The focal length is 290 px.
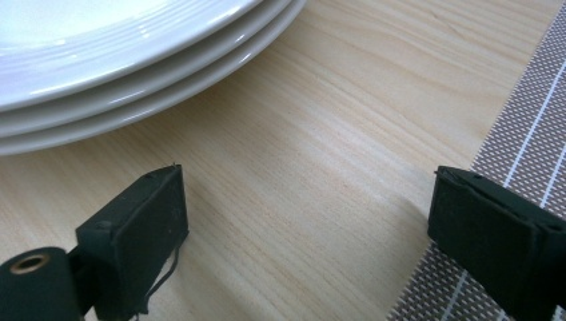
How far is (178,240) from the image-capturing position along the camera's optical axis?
91 mm

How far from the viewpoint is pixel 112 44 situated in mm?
73

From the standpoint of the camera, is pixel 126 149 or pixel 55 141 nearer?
pixel 55 141

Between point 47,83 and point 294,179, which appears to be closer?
point 47,83

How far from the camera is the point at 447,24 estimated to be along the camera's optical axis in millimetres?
149

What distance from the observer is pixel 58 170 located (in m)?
0.110

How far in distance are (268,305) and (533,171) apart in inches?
4.30

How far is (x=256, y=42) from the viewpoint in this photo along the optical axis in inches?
3.50

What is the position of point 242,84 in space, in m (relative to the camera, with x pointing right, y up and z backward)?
(-0.018, 0.034, -0.130)

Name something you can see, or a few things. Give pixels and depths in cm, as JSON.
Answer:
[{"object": "plates", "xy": [120, 60], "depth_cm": 6.7}, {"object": "placemat", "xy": [527, 154], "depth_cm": 11.3}]

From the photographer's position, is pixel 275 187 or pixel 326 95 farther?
pixel 326 95

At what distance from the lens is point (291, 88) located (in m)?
0.129

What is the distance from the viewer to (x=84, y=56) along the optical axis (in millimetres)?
71

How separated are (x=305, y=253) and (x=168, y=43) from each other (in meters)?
0.073

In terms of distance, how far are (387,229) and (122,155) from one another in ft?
0.339

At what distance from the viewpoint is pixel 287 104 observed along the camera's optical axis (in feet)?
0.410

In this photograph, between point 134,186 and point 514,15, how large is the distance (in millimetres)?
198

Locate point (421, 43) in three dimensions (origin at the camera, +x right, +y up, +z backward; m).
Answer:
(0.069, 0.058, -0.143)
